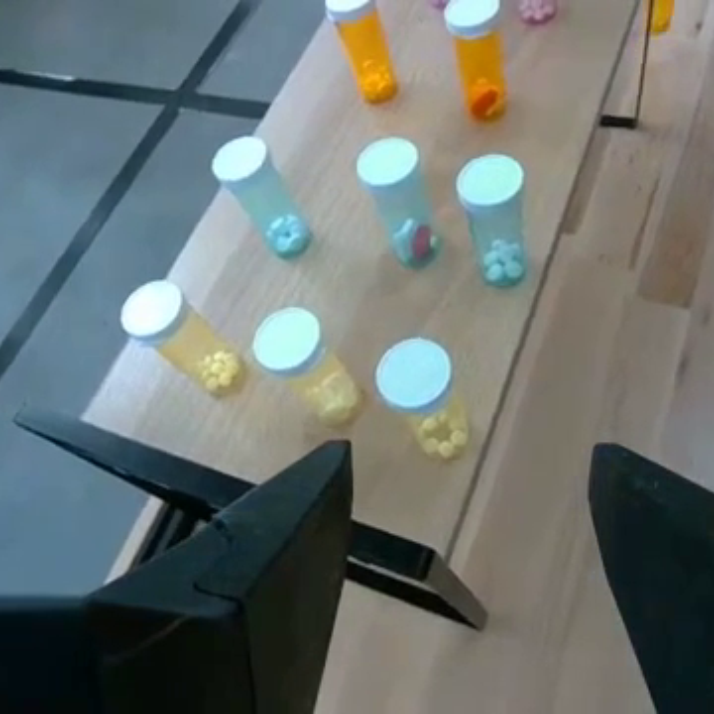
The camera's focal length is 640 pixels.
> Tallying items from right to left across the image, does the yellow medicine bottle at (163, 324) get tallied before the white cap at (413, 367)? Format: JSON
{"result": "no"}
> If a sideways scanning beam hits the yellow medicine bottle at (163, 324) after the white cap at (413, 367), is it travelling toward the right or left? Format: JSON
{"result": "left"}
